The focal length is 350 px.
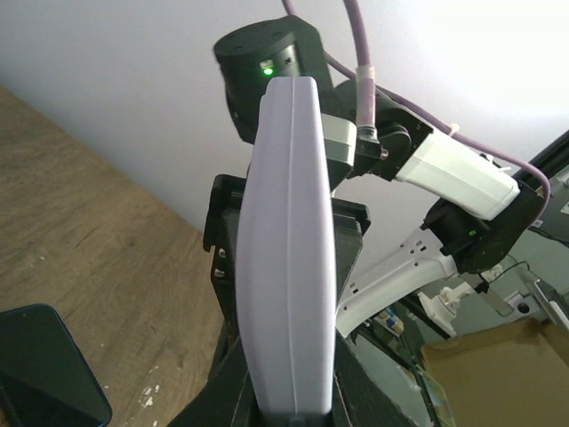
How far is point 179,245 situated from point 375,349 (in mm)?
577

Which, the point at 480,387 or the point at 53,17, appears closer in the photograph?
the point at 53,17

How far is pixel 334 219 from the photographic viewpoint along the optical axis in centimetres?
21.1

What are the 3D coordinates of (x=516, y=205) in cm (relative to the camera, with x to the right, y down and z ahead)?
(25.6, -1.3, 38.5)

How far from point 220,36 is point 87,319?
51.9 centimetres

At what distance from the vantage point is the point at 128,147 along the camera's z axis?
0.721 meters

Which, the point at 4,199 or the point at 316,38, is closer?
the point at 316,38

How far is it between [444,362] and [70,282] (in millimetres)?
3560

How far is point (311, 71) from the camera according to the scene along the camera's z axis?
236 millimetres

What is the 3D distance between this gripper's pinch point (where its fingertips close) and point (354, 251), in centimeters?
11.4

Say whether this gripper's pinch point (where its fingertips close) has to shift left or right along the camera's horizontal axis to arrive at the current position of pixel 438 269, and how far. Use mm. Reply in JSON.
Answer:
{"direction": "right", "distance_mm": 191}

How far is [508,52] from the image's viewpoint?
2.022 feet

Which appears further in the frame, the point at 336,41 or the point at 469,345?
the point at 469,345

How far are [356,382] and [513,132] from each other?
78.2 centimetres

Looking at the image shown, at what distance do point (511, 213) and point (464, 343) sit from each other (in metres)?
3.448

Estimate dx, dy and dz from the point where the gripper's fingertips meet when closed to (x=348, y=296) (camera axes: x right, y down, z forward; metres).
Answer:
(0.082, 0.075, 0.380)

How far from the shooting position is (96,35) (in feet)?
2.104

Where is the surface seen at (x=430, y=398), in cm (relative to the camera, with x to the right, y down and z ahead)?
(38.1, 48.5, 92.2)

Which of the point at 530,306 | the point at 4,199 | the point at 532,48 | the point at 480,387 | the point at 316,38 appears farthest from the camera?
the point at 480,387

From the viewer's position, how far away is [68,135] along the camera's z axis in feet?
2.145

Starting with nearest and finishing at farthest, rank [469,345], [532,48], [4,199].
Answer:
[4,199] < [532,48] < [469,345]

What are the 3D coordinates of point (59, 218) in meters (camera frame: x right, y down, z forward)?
(-0.332, 0.003, 0.499)

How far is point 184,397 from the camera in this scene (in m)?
0.435

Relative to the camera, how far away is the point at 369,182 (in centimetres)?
74.3

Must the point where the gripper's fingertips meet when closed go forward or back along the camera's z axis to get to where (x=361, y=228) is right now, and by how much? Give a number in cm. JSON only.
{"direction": "forward", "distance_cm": 12.6}

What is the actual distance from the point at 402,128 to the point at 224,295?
0.181 metres

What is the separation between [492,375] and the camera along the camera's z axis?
2.928 m
